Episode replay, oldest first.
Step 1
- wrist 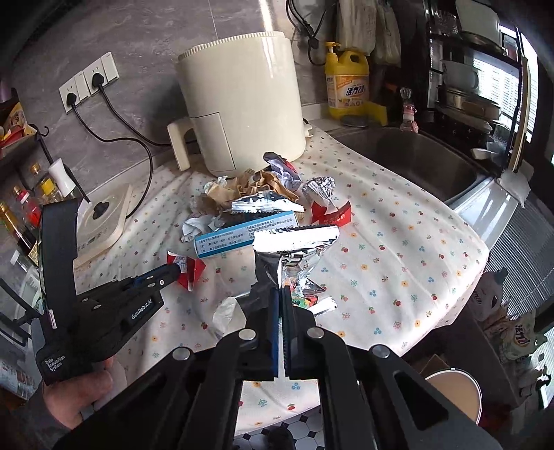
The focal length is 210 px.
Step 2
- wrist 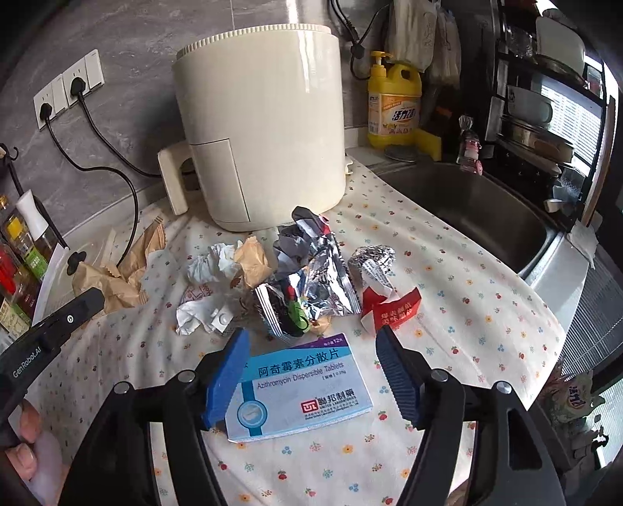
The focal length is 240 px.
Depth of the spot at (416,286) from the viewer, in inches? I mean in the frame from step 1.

7.4 in

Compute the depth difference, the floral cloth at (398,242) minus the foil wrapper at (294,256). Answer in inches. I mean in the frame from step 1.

3.9 in

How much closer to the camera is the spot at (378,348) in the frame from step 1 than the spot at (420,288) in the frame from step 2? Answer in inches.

6.5 in

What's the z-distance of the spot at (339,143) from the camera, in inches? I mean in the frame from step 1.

16.7 in

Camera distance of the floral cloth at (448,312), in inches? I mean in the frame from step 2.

8.1 in

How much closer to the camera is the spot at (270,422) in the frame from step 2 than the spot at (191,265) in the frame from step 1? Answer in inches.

3.3 in

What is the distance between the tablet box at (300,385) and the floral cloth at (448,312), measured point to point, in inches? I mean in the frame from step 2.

6.2 in

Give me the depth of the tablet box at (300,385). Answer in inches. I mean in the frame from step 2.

6.0 in

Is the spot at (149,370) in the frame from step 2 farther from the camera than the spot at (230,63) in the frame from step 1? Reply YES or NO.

NO

